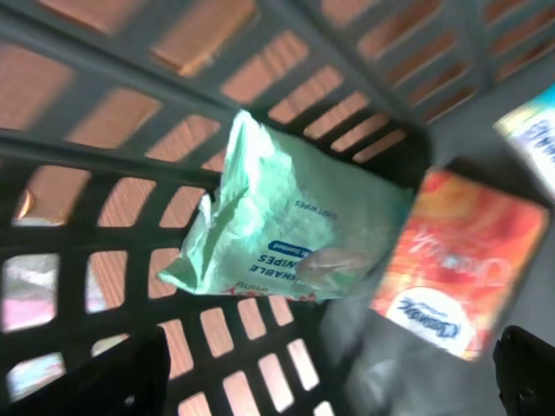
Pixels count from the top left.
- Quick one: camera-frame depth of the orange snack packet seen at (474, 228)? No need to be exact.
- The orange snack packet seen at (474, 228) sits about 0.16 m away.
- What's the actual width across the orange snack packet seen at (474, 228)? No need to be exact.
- 0.05 m, roughly.
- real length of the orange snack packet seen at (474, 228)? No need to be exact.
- About 0.07 m, I think.
